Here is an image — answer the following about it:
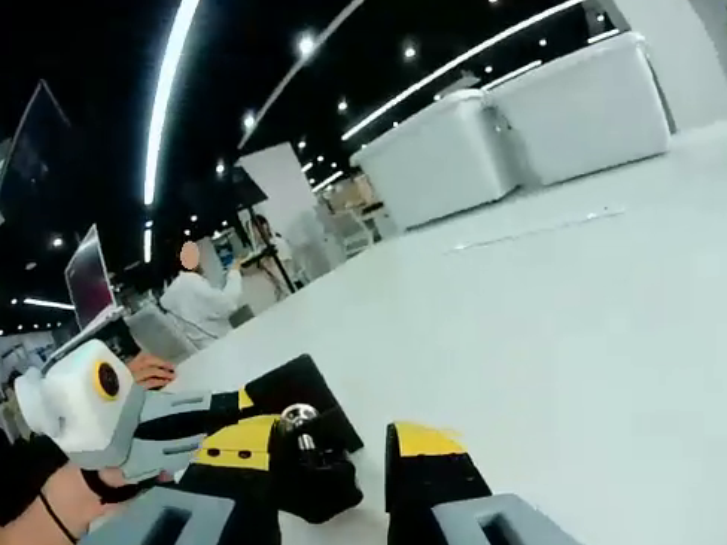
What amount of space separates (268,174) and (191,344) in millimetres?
4030

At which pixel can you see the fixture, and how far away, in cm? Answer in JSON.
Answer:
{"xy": [310, 386], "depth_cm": 19.3}

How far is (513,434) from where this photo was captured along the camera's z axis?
12.2 cm

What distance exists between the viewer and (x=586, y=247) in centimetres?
25.8

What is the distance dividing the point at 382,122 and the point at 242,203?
11.759ft

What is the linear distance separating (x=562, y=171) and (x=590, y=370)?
0.601 metres

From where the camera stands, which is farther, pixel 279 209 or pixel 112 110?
pixel 279 209

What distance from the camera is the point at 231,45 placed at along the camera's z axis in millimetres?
2292

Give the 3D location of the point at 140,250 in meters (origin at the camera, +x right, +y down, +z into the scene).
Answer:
(-3.602, -0.356, 4.184)

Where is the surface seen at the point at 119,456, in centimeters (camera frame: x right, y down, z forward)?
(-14.1, 11.1, 12.0)

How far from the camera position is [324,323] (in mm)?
437

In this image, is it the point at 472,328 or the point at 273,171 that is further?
the point at 273,171

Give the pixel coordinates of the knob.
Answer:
(310, 465)

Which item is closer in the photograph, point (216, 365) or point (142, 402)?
point (142, 402)

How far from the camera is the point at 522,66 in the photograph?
3889 millimetres

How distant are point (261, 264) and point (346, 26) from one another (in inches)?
117.59

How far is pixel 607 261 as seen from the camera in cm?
21.3

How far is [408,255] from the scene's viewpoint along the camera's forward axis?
0.621m

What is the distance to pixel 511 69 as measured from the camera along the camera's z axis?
13.125ft
